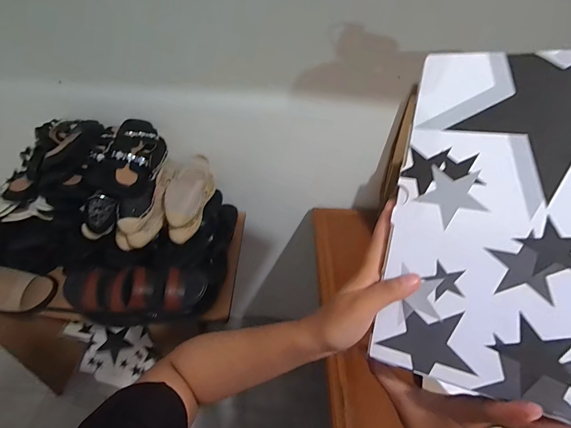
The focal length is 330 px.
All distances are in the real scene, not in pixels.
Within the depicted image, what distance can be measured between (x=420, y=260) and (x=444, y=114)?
134mm

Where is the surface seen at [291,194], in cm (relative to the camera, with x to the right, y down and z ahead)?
(1.7, -7.5, 130.2)

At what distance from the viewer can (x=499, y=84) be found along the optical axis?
30.2 centimetres

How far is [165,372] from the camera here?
0.36m

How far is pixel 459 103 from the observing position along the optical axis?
31.0 cm

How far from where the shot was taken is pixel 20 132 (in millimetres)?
729

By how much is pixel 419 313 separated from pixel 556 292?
92 millimetres

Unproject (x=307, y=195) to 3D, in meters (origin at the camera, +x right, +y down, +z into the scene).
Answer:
(0.081, -0.071, 1.294)

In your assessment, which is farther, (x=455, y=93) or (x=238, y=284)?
(x=238, y=284)

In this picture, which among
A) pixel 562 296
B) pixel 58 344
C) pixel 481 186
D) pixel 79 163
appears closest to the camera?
pixel 562 296

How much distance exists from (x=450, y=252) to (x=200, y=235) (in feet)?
2.29

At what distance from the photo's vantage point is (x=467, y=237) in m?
0.28

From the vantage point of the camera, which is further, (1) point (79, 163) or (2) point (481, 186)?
(1) point (79, 163)

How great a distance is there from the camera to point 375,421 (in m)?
0.62

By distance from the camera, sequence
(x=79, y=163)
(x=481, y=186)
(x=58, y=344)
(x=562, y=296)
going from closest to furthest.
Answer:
1. (x=562, y=296)
2. (x=481, y=186)
3. (x=79, y=163)
4. (x=58, y=344)

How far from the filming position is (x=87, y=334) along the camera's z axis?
1153 mm

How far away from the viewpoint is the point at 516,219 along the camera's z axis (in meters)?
0.28

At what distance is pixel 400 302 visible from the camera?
284 mm

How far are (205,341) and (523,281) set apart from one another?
0.31 m

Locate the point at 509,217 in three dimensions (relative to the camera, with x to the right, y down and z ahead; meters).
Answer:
(0.174, 0.003, 0.278)

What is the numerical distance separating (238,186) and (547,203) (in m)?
1.13

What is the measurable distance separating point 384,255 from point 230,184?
107.9 cm

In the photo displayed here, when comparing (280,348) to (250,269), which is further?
(250,269)
